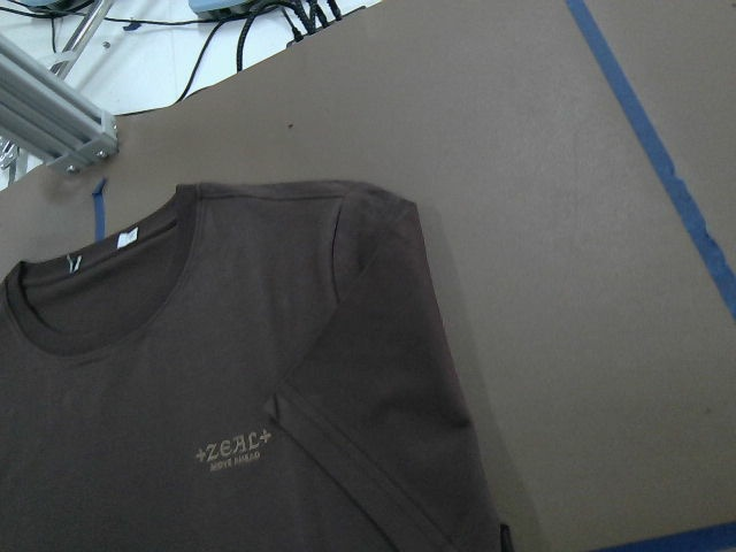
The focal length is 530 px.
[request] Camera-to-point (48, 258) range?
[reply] Roughly 46.0 cm.
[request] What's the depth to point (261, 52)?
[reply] Depth: 60.4 cm.
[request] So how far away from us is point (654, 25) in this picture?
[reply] That's 32.9 cm.
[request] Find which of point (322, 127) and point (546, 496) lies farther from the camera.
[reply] My answer is point (322, 127).
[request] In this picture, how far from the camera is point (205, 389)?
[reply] 35.5 cm.
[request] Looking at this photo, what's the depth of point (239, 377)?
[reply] About 34.9 cm from the camera.
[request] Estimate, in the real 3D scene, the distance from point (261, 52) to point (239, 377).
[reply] 41.1 cm
